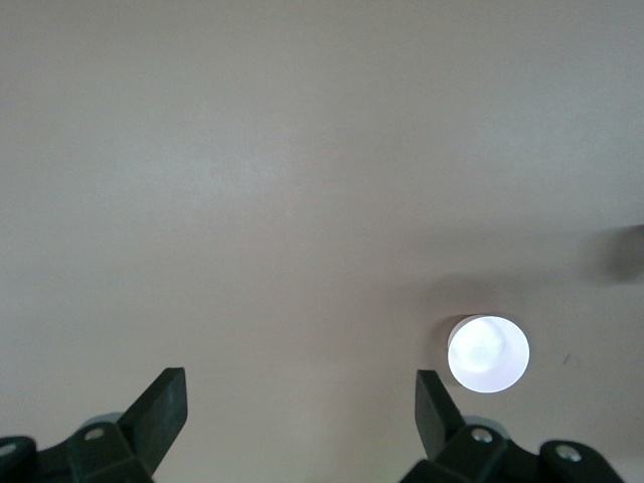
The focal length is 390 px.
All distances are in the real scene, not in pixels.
A straight line from the spot at (91, 163) to the spot at (552, 234) would be 0.718 m long.
From where the picture was taken, the spot at (418, 283) is about 0.605 m away.
The camera depth at the spot at (520, 224) is 0.587 m.
From the viewpoint of this photo, the spot at (355, 466) is 0.650 m away.
The spot at (91, 163) appears at a camera distance of 0.601 m.
